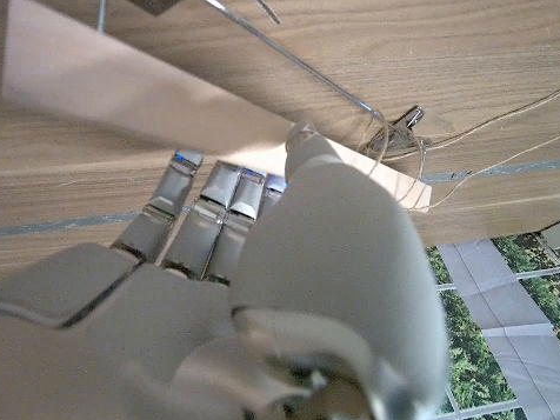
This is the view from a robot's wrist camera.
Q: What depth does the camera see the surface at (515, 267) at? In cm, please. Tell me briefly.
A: Around 65.7 centimeters.
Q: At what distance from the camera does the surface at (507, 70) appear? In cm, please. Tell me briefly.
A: 24.8 centimeters from the camera.
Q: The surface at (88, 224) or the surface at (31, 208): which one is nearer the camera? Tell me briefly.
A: Going with the surface at (31, 208).
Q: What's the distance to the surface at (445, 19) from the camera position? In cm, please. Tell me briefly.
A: Around 19.6 centimeters.
